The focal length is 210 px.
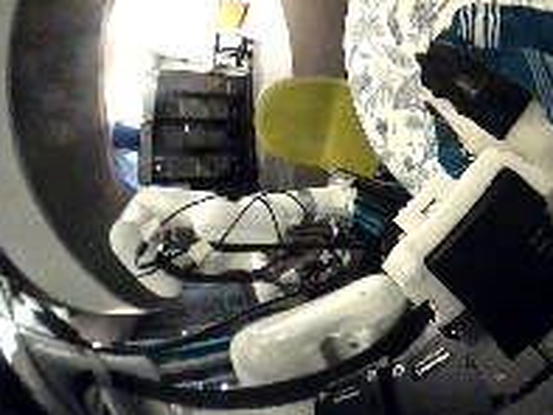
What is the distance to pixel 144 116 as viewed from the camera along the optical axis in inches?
121.69

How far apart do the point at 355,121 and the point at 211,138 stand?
11.468 ft

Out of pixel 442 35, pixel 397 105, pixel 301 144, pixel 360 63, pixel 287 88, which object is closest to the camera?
pixel 442 35

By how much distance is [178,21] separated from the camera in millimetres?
3119

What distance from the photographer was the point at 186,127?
371.8cm

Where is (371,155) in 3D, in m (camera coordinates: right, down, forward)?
(0.443, -0.234, 0.917)

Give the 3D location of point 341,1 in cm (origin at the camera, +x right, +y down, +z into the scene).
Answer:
(68.8, -267.1, 187.5)

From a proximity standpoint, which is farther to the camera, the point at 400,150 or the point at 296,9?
the point at 296,9

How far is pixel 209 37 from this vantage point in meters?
3.588

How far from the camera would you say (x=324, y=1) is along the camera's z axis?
1954 mm

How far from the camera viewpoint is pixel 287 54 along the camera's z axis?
2257mm

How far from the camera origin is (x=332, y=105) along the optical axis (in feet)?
3.329

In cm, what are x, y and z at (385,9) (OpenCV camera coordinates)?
(22.4, -43.9, 30.1)

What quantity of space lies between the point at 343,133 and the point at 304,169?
1.664 meters

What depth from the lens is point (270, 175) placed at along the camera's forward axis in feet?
11.336

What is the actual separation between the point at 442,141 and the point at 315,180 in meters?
2.500

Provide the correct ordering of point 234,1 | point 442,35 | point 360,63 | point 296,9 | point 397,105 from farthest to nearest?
1. point 234,1
2. point 296,9
3. point 360,63
4. point 397,105
5. point 442,35

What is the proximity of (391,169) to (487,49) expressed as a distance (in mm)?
299

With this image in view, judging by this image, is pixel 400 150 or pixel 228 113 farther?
pixel 228 113

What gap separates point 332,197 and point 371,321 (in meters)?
0.481

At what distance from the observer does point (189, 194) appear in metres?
0.517

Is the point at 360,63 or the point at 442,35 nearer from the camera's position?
the point at 442,35

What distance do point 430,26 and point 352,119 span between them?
0.747 metres
